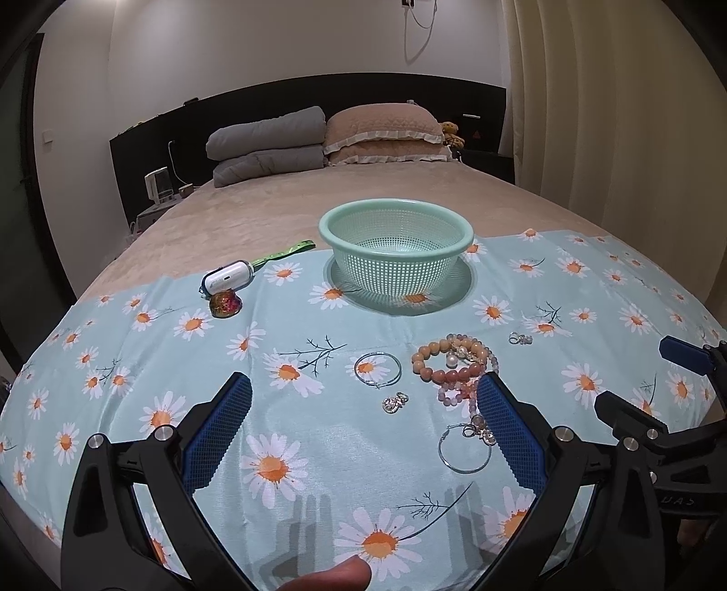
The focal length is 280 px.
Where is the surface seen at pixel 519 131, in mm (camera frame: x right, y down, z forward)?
(985, -1030, 1330)

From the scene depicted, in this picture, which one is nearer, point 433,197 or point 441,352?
point 441,352

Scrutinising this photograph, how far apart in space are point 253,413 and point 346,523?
0.12 m

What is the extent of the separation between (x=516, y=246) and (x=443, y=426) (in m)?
0.39

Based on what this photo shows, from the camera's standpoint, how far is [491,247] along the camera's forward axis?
1.481 ft

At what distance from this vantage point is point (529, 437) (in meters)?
0.06

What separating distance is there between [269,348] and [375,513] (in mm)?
196

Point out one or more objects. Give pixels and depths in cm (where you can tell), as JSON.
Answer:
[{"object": "mint-green mesh basket", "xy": [395, 227]}, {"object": "green strap", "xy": [284, 251], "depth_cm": 46.2}, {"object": "thin silver hoop", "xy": [378, 369]}, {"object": "white case", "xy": [227, 278], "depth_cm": 38.1}, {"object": "small silver earring", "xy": [394, 403], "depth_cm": 22.9}, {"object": "shiny red trinket", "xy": [225, 303], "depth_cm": 34.0}]

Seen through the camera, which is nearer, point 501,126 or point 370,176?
point 370,176

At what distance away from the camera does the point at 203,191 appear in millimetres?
1169

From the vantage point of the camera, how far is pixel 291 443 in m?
0.20

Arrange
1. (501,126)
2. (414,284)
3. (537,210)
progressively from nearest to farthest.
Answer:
(414,284) → (537,210) → (501,126)

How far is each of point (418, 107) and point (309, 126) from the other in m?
0.66

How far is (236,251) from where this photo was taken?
1.635 ft

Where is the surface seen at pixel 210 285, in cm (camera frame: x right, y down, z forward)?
(-22.4, -1.6, 36.9)

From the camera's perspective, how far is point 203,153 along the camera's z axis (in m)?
1.47

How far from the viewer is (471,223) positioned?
0.56 metres

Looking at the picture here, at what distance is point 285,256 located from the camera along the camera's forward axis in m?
0.45
